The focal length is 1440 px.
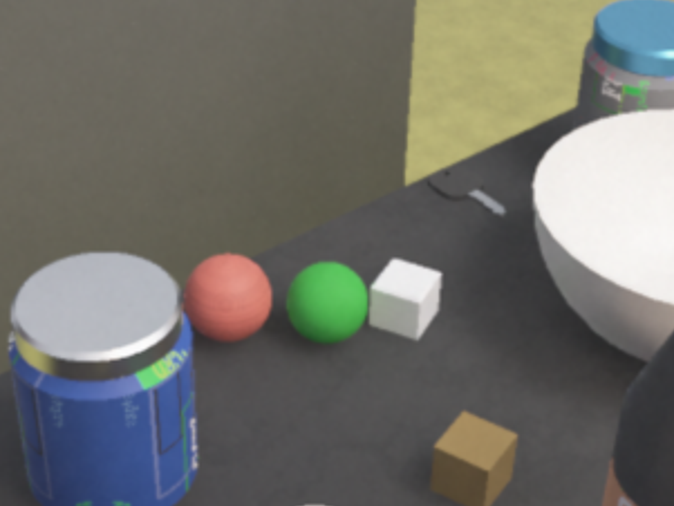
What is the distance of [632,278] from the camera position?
0.755m

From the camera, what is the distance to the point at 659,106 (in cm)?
76.3

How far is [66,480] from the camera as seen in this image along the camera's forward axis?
1.946ft

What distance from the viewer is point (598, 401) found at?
0.685m

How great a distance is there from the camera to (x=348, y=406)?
679mm

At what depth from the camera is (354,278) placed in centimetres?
70.0

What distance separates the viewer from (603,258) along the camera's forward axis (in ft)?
2.480
